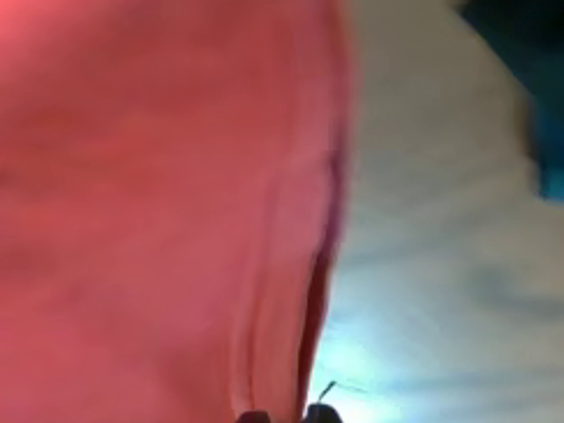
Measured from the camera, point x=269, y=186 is 0.26 metres away.
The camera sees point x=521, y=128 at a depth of 0.26 metres.
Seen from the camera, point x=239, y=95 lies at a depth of 0.25 metres.
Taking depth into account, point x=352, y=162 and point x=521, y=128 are 0.06 metres apart.
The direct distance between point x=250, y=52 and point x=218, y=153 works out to 0.04 metres.
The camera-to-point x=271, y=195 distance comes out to 0.27 metres.
